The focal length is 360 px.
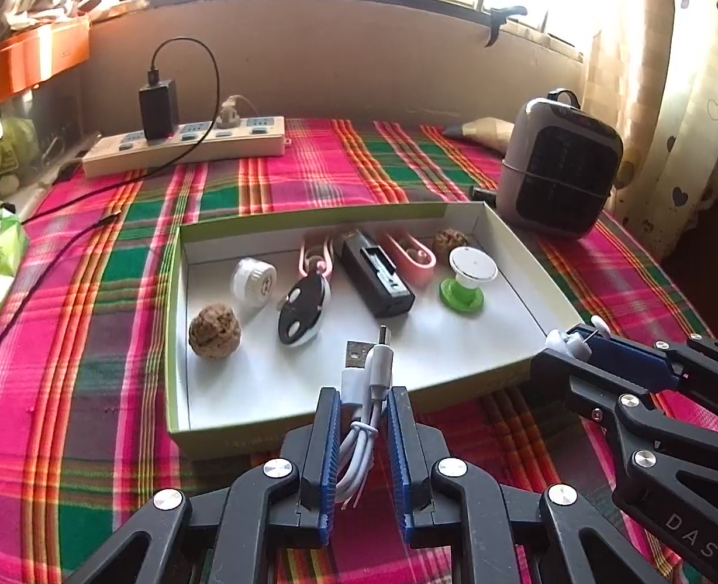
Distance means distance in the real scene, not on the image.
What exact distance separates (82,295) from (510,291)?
0.32m

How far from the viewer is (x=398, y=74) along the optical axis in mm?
518

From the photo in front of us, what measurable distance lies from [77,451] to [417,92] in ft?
2.10

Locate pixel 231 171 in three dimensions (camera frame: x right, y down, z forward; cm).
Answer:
(-13.2, -12.6, 34.5)

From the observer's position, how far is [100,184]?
320 millimetres

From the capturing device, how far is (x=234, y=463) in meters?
0.15

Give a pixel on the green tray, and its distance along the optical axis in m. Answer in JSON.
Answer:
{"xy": [174, 318], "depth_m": 0.175}

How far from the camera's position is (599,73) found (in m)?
0.41

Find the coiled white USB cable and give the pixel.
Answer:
(364, 382)

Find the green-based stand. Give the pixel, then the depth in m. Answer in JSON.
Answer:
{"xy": [463, 280], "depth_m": 0.227}

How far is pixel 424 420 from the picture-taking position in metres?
0.18

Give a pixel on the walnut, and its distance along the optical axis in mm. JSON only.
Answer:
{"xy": [214, 330], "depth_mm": 172}

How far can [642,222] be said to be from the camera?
0.73 meters

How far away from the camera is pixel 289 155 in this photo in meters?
0.39

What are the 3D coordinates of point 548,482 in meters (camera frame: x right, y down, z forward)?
(0.105, 0.104, 0.158)

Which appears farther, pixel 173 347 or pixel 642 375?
pixel 173 347

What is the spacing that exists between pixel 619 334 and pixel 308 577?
28.9 centimetres

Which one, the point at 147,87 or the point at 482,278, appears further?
the point at 147,87

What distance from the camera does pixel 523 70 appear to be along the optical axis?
0.52 meters

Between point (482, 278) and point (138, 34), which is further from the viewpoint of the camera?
point (138, 34)

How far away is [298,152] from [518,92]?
45.5 centimetres
